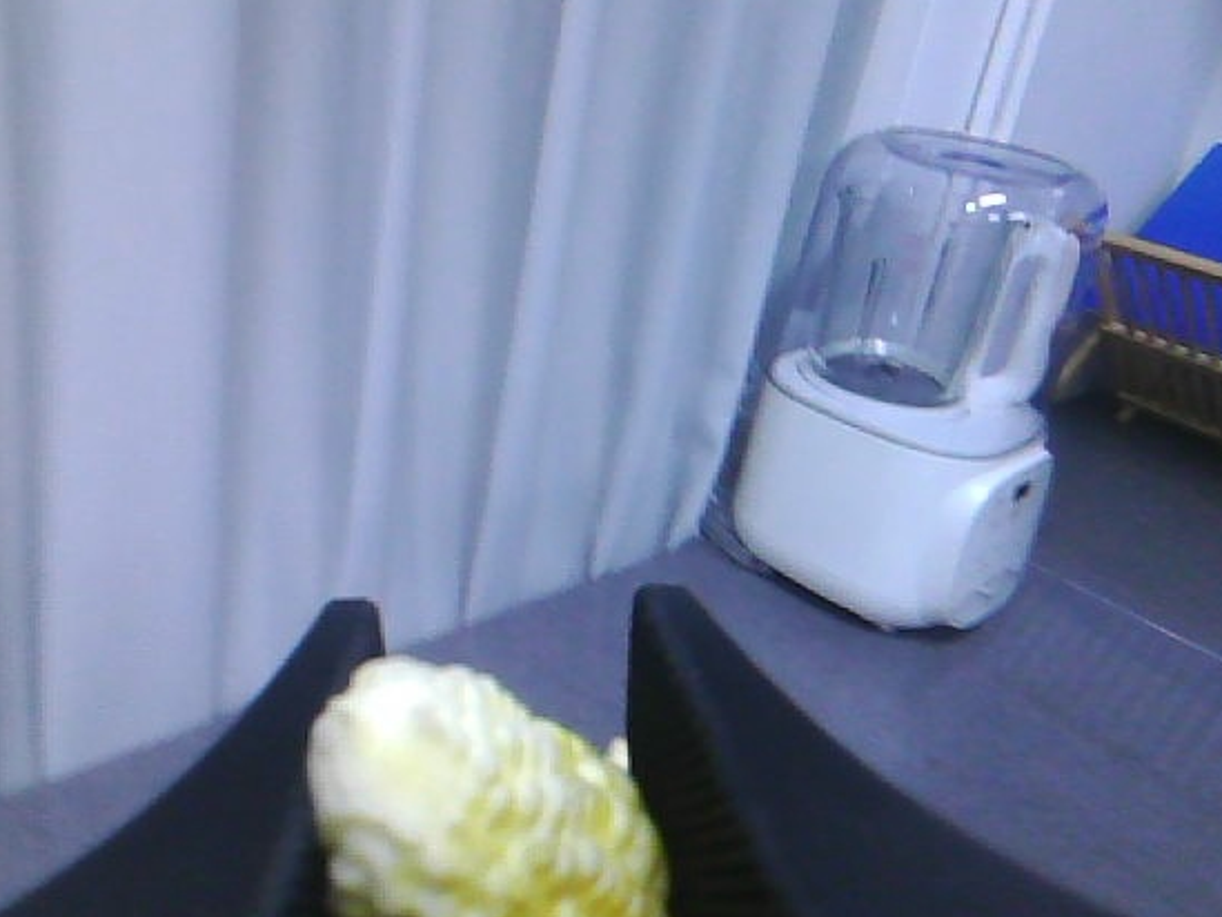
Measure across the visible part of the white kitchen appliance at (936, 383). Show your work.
Actual size: about 20.5 cm
Opposite edges: (783, 343), (1032, 408)
Size in pixels = sqrt((1032 - 783)^2 + (408 - 343)^2) = 257 px
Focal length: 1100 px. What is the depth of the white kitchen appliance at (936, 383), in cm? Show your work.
Distance from the camera = focal length * actual size / size in pixels = 1100 * 20.5 / 257 = 87.7 cm
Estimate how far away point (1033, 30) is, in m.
1.02
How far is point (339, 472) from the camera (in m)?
0.71
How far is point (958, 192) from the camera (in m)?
0.84
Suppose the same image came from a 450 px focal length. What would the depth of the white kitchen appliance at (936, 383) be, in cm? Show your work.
Distance from the camera = focal length * actual size / size in pixels = 450 * 20.5 / 257 = 35.9 cm
